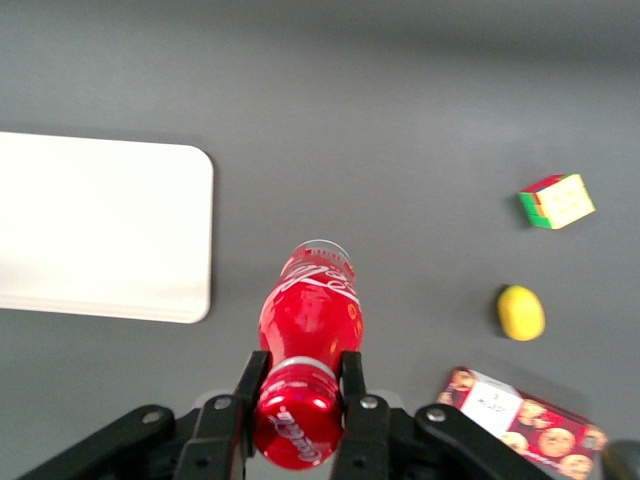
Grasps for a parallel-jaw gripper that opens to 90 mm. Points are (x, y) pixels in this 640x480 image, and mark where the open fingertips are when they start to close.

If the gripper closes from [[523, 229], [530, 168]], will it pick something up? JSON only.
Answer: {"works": false, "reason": "slips"}

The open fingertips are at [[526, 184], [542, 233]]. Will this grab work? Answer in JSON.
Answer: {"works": true}

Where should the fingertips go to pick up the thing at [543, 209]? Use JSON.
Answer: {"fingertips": [[543, 230], [551, 170]]}

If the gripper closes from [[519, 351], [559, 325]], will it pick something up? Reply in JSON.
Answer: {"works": false, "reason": "misses"}

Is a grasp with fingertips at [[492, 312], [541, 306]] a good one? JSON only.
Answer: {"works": true}

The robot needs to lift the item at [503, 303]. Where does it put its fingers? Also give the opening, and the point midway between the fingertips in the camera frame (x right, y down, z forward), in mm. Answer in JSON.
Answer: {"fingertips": [[493, 327], [539, 293]], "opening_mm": 83, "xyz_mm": [284, 104, 568]}

